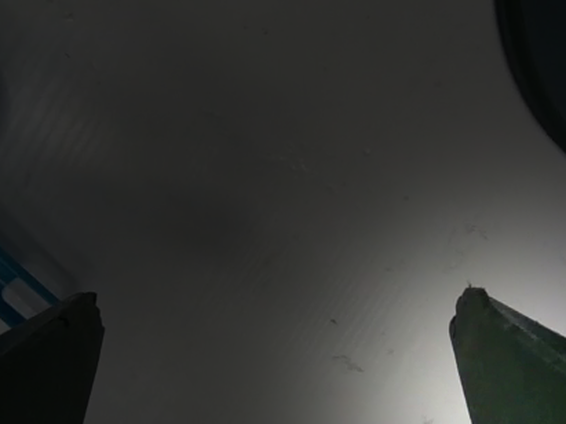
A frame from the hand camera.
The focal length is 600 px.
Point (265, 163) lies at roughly 27.4 centimeters from the camera.
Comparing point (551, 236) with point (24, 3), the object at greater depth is point (551, 236).
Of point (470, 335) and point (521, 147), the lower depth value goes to point (470, 335).
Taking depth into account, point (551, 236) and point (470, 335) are 21.2 centimeters apart.
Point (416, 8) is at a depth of 28.3 centimeters.
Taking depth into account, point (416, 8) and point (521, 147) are 9.0 centimeters apart.
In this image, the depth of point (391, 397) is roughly 30.9 centimeters.
